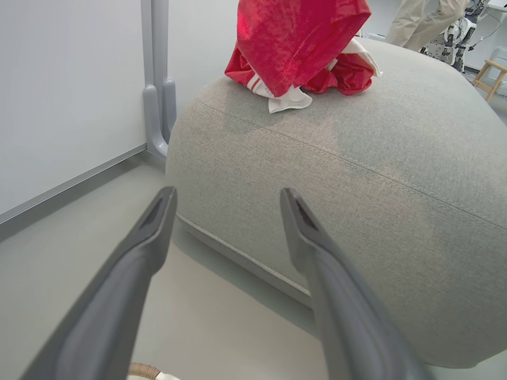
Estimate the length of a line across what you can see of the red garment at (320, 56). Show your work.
Physical size ≈ 19.2 cm
Endpoints: (231, 56), (370, 56)
Apparent size = 370 - 231 = 139 px
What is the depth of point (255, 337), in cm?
44.5
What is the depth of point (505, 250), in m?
0.255
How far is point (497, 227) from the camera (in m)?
0.259
